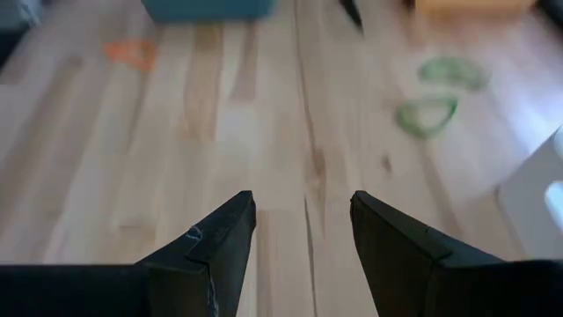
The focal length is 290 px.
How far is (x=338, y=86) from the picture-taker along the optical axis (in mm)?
334

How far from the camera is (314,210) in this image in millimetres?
256

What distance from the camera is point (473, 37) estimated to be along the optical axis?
1.234 feet

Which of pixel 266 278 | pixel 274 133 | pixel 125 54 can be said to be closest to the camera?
pixel 266 278

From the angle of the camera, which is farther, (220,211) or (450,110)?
(450,110)

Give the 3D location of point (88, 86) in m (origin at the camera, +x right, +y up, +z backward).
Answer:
(-0.231, 0.083, -0.341)

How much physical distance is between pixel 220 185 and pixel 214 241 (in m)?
0.208

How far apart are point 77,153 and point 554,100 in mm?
518

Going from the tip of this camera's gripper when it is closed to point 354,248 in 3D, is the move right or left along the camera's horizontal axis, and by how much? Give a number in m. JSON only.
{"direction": "right", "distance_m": 0.050}

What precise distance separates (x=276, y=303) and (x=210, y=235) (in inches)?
6.88

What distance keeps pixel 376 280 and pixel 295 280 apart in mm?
154

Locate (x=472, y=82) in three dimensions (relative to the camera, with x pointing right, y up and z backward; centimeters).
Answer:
(22.6, 8.7, -33.3)

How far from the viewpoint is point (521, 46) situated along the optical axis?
36.5 centimetres

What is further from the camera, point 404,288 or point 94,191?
point 94,191

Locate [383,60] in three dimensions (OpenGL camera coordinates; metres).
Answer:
(0.130, 0.120, -0.357)

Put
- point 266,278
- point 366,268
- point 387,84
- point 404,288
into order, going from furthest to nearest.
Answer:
point 387,84
point 266,278
point 366,268
point 404,288

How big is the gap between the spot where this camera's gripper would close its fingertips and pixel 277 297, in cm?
14.2

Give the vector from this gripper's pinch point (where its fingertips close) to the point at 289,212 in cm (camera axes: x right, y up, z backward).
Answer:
(-0.2, -3.2, -14.5)

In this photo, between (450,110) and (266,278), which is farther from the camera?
(450,110)

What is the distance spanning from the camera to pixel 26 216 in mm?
256

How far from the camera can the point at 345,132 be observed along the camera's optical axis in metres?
0.300

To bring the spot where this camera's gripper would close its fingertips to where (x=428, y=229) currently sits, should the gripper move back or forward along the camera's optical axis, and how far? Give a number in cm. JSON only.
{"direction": "back", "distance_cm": 3.5}

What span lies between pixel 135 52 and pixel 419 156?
367 mm

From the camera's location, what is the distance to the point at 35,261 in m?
0.235

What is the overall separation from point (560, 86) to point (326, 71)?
269 millimetres

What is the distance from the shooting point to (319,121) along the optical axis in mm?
308

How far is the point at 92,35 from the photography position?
39.4cm
